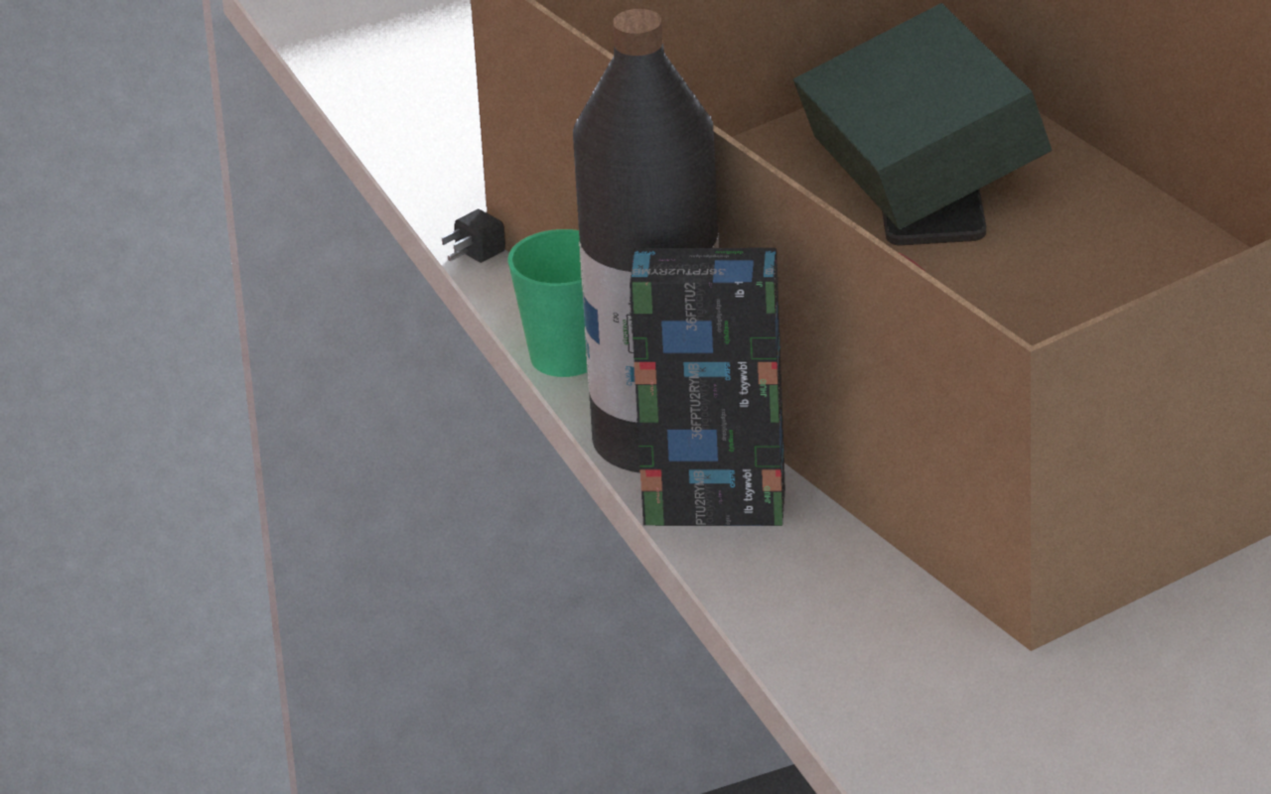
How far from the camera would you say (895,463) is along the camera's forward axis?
3008mm

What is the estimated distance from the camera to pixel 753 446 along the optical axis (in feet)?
9.96

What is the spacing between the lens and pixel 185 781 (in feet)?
14.32

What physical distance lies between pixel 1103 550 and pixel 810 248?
0.26 meters

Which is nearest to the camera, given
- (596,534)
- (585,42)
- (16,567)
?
(585,42)

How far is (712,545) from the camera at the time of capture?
3.06m

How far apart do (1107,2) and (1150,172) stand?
0.407ft

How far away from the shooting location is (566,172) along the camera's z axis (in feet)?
10.61

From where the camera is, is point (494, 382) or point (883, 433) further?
point (494, 382)

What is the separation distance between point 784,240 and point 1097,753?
1.274ft

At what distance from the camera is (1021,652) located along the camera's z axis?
295.2cm

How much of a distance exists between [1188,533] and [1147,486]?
6.0 centimetres

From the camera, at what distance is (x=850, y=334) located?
9.831 feet

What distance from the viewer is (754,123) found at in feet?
11.36

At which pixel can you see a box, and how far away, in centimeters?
[922, 115], 332.9 centimeters

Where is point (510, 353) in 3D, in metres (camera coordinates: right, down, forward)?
(-0.083, -0.029, 3.246)

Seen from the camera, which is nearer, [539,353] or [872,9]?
[539,353]

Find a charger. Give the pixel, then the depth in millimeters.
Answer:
[477, 236], 3325 millimeters

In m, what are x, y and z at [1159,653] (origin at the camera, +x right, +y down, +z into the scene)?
(0.318, 0.156, 2.945)
